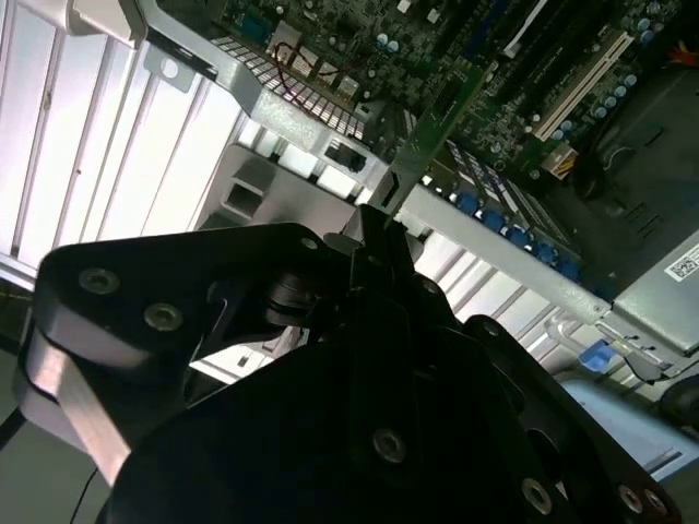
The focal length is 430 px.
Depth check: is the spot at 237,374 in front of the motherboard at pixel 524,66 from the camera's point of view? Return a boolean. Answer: false
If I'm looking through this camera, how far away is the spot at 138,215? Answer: 43.5 cm
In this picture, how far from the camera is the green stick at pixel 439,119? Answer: 15.0 cm
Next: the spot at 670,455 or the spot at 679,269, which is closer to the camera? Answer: the spot at 679,269
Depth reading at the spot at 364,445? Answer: 6.2 cm
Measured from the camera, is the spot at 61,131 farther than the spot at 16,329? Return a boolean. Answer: false
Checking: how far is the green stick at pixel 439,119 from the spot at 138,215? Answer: 37.5 cm
